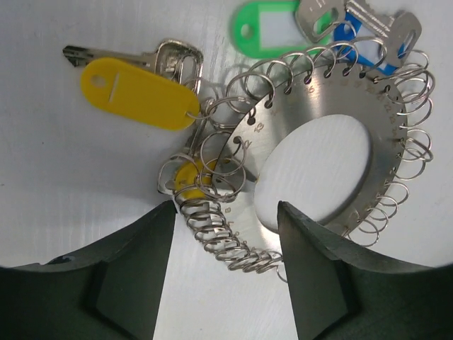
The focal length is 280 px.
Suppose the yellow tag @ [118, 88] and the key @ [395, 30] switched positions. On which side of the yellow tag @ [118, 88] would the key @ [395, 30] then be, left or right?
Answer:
left
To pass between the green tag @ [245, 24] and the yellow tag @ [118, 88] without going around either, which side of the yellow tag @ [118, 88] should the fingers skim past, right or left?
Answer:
right
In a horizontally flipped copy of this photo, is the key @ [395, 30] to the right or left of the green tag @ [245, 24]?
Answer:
left
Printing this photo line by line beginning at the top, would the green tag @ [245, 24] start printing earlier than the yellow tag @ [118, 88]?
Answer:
yes
